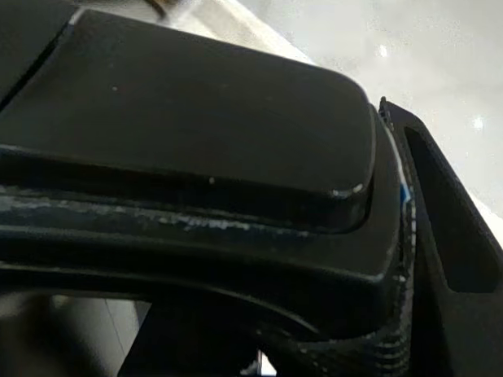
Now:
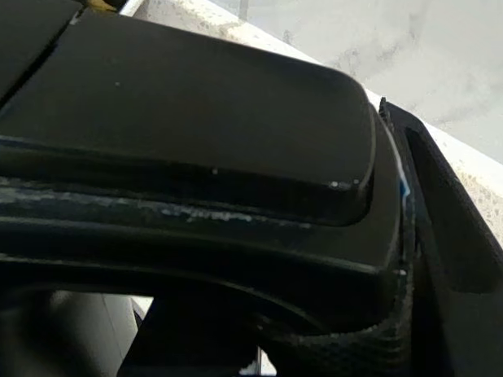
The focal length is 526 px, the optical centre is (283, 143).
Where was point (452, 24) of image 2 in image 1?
[393, 53]
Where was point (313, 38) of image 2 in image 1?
[308, 44]
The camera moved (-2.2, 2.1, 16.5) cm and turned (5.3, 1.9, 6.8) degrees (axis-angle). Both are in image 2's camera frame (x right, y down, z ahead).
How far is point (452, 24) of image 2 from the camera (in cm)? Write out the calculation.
Same point in image 1: (393, 53)
Lens distortion: small
Corrected for the turn = (393, 53) rotated by (-5.3, -1.9, -6.8) degrees = (365, 92)
Shift in x = 365 - 452 = -87 px
Pixels from centre = 365 - 283 = 82 px
Depth = (focal length * move right - pixels from centre * move ahead) / shift = (526 * (-2.2) - 82 * 16.5) / (-87) = (-1157.2 - 1353) / (-87) = -2510.2 / (-87) = 28.9 cm
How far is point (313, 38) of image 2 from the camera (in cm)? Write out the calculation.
Same point in image 1: (308, 44)
Lens distortion: small
Corrected for the turn = (308, 44) rotated by (-5.3, -1.9, -6.8) degrees = (281, 92)
Shift in y = 92 - 38 = 54 px
Pixels from centre = 92 - 143 = -51 px
Depth = (focal length * move down - pixels from centre * move ahead) / shift = (526 * 2.1 - (-51) * 16.5) / 54 = (1104.6 - (-841.5)) / 54 = 1946.1 / 54 = 36.0 cm
